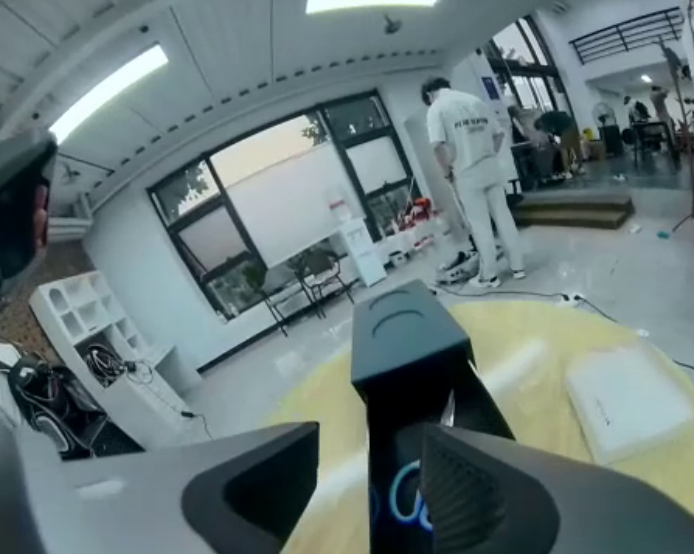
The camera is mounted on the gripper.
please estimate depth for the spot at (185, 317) Approx. 2821mm
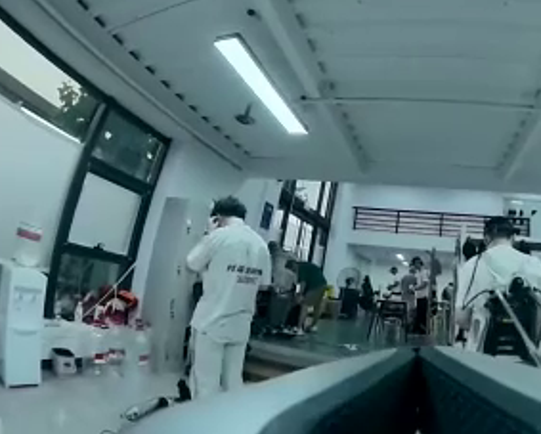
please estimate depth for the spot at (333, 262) Approx. 5170mm
